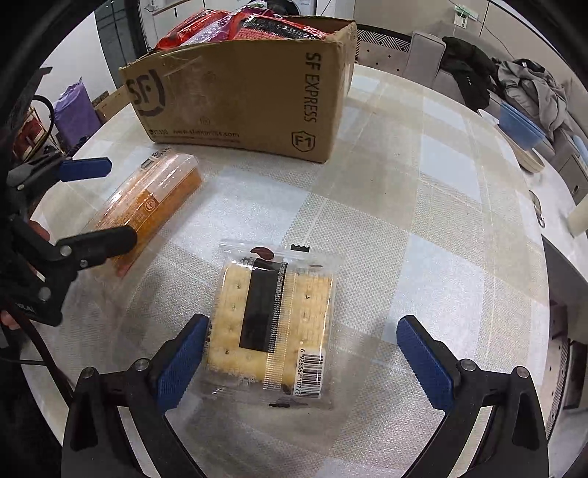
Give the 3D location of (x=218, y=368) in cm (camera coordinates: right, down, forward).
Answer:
(-4.1, 5.5, 9.4)

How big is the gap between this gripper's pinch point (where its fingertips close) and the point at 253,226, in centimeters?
6.9

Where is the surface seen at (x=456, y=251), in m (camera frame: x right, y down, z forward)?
(0.117, -0.003, 0.146)

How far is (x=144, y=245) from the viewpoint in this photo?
5.37 inches

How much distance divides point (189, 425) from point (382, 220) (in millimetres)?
186

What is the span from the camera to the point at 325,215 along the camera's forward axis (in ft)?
0.505

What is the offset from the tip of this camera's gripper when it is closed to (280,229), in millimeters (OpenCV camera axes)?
(-16, -53, 18)

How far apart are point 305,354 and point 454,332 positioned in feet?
0.333

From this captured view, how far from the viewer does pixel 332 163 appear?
0.178 meters

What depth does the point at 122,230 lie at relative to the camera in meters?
0.106

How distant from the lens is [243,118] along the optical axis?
14.8 centimetres

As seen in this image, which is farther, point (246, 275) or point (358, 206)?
point (358, 206)

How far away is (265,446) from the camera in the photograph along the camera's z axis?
0.291ft

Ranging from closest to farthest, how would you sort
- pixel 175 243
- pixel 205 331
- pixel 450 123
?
pixel 205 331
pixel 175 243
pixel 450 123

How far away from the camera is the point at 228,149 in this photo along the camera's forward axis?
18.4cm

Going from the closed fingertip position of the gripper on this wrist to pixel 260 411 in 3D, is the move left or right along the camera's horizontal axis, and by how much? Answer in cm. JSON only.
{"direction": "left", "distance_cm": 2.4}

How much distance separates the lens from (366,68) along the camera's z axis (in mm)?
321

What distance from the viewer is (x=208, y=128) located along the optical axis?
0.534 ft

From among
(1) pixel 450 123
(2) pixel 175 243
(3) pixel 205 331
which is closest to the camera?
(3) pixel 205 331

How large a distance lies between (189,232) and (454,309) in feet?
0.628

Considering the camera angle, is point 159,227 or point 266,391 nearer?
point 266,391

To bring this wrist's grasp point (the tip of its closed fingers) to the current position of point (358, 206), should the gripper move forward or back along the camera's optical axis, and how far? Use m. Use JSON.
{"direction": "forward", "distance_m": 0.029}

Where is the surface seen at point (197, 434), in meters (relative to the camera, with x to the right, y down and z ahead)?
(-0.061, 0.103, 0.088)

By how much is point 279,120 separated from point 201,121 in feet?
0.244

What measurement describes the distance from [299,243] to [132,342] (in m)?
0.133

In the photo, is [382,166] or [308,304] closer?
[308,304]

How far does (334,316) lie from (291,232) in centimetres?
6.0
